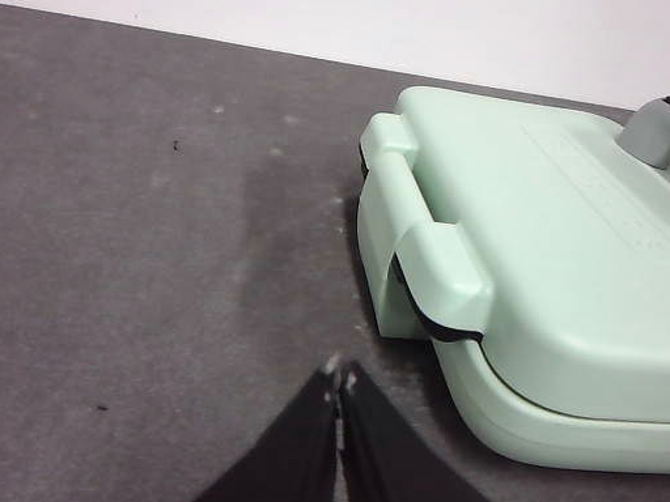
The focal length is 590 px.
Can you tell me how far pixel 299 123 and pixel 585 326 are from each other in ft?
1.211

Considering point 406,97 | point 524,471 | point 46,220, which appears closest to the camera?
point 524,471

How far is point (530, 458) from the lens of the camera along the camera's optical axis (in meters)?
0.237

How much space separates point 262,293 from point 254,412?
3.19 inches

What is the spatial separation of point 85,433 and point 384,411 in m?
0.182

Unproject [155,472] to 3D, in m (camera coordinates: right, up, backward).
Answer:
(-0.068, -0.085, -0.230)

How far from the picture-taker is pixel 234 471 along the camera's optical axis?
0.081 meters

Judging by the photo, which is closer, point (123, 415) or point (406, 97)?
point (123, 415)

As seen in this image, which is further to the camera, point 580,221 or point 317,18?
point 317,18

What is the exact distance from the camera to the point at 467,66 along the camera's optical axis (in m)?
0.728

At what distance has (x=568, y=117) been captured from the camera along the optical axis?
1.319 ft

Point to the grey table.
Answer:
(107, 254)

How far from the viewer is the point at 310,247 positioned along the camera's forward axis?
1.218 ft

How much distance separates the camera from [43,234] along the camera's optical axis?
1.087 feet

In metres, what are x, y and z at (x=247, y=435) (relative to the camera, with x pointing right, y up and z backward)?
(-0.036, -0.078, -0.251)

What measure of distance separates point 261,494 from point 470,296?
0.545 ft

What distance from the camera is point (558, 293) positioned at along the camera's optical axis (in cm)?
22.3

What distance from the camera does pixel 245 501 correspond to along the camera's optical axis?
0.075 metres
